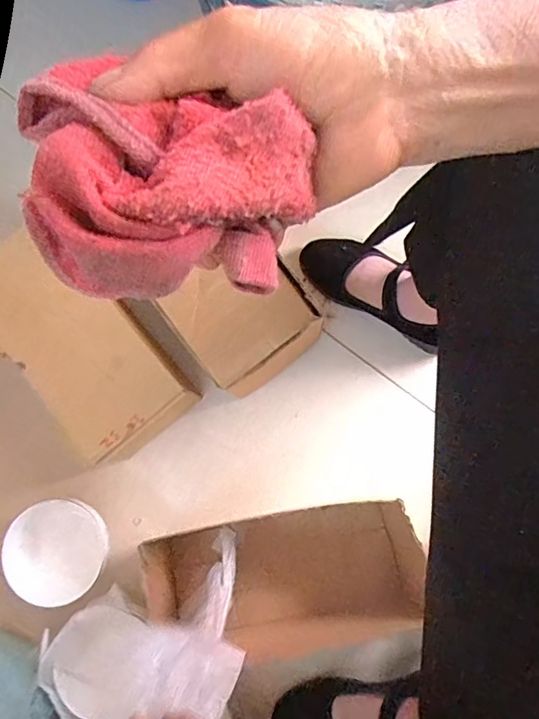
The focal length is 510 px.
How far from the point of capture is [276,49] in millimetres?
175

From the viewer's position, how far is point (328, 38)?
0.572ft

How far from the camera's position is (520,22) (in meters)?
0.181

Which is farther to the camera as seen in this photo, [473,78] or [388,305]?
[388,305]

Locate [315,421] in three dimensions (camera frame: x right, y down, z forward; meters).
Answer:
(0.059, 0.080, 0.667)

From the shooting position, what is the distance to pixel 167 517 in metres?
0.637

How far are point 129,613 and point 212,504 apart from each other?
0.150m

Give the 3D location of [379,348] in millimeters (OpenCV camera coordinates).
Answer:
(147, -15, 684)

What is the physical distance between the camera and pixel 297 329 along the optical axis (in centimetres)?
54.5

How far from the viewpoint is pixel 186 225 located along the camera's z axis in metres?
0.168

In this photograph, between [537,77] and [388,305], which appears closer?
[537,77]

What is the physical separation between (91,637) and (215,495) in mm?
202

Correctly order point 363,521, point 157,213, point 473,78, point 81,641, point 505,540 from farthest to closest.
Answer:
point 363,521, point 81,641, point 505,540, point 473,78, point 157,213

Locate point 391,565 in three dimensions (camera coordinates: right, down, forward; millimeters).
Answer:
(148, 250, 622)

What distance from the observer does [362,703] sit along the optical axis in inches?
21.84

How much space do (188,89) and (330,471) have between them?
1.764ft

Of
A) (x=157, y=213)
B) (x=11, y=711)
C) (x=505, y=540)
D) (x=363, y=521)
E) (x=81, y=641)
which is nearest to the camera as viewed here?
(x=157, y=213)

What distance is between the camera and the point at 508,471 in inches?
15.93

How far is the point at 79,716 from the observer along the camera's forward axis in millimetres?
552

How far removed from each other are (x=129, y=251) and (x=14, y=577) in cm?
54.4

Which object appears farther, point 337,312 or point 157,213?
point 337,312

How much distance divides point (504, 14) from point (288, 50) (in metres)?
0.079

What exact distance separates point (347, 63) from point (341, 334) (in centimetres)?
52.2
